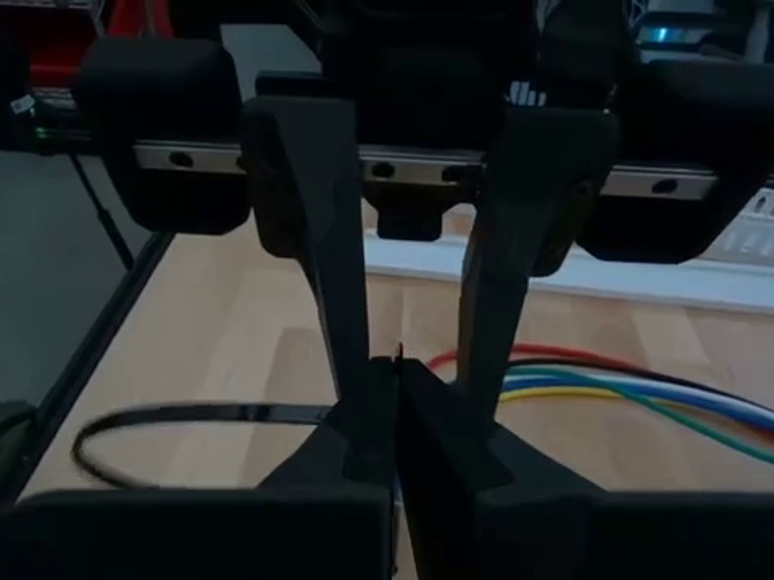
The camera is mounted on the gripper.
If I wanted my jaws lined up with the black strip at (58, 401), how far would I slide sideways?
193 millimeters to the left.
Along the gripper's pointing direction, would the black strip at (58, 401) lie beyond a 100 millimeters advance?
Yes.
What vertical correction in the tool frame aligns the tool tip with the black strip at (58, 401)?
126 millimeters down.
